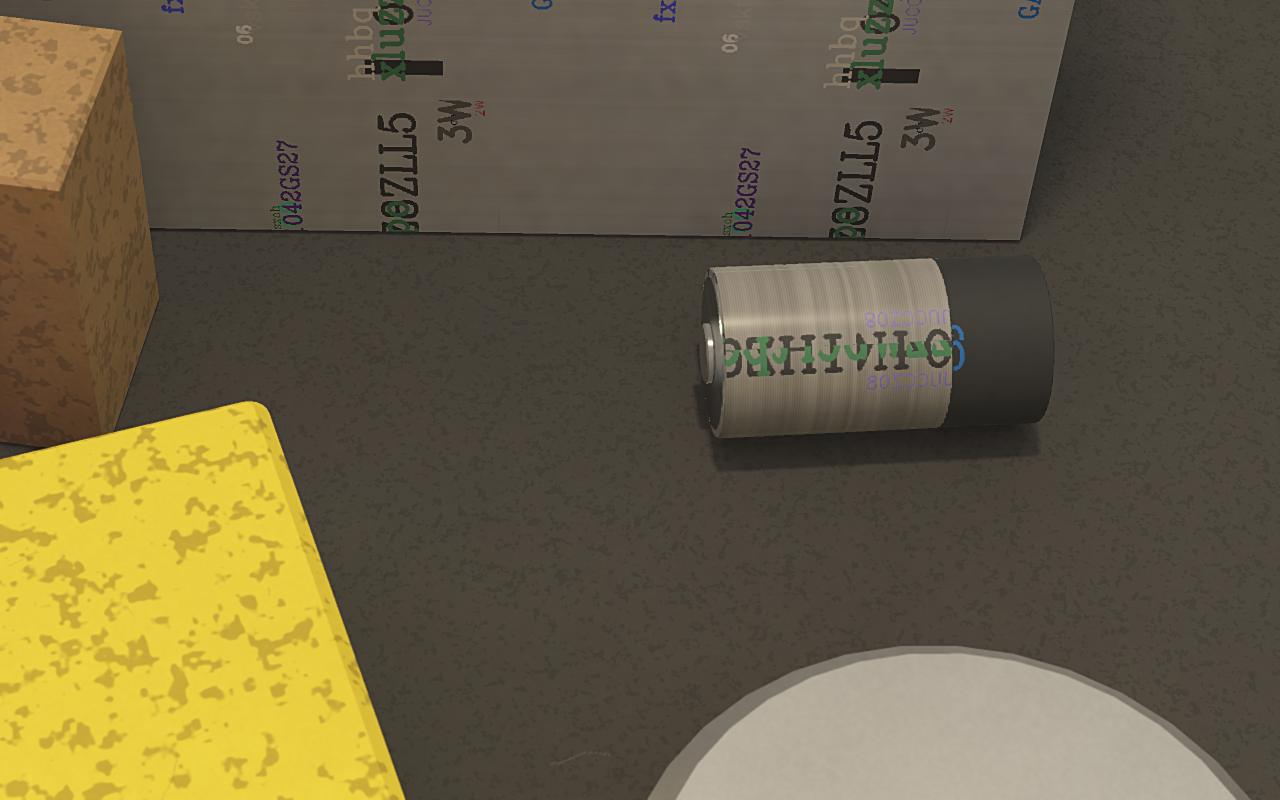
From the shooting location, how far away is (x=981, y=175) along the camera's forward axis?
41.5 centimetres

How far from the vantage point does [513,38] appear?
1.279 ft

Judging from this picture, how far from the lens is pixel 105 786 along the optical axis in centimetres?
30.9

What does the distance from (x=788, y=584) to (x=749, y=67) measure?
0.263ft

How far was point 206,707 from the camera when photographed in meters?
0.317

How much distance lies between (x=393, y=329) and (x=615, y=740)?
0.275 ft

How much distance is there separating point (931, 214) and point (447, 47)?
0.282 ft

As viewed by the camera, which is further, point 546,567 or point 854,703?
point 546,567

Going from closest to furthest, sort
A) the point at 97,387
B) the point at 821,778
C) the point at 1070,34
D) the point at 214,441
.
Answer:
the point at 821,778, the point at 214,441, the point at 97,387, the point at 1070,34

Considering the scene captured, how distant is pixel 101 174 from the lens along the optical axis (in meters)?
0.365

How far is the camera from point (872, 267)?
388 millimetres

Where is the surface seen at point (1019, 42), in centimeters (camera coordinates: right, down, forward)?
(5.8, -5.5, 39.3)

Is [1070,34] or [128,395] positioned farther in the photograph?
[1070,34]

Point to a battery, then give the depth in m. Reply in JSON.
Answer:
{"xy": [876, 345], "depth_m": 0.380}

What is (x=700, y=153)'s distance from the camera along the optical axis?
0.409 m

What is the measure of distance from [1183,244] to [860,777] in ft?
0.484

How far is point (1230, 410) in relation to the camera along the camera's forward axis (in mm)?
405

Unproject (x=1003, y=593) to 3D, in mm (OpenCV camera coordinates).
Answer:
(54, 29, 380)
